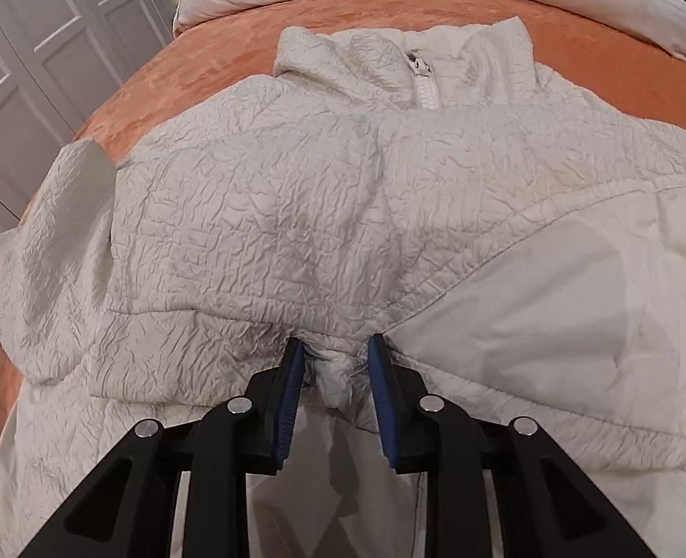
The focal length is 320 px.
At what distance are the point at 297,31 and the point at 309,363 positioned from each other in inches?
10.27

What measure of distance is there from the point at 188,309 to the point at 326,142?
93 mm

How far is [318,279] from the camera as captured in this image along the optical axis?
4.57 inches

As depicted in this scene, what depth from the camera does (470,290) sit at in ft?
0.346

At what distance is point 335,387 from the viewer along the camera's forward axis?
0.108m

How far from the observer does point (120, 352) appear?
114mm

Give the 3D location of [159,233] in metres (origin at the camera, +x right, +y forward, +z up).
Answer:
(-0.087, 0.130, 0.021)

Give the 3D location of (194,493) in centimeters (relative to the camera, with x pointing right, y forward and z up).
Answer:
(-2.7, 4.4, -4.0)

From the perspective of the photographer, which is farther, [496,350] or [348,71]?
[348,71]

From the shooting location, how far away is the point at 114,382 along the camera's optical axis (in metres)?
0.107

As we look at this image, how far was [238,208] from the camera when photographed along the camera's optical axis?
0.123m

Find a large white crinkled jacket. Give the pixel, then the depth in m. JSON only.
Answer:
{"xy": [283, 198], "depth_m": 0.121}

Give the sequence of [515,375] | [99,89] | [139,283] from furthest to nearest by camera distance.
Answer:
[99,89], [139,283], [515,375]

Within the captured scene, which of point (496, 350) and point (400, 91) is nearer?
point (496, 350)

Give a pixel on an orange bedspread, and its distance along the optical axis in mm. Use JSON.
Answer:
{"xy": [212, 59], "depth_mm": 375}

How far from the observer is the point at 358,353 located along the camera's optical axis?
11.2cm

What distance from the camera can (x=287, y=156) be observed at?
0.424ft

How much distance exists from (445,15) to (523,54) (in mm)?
271

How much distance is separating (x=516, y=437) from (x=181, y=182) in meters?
0.165
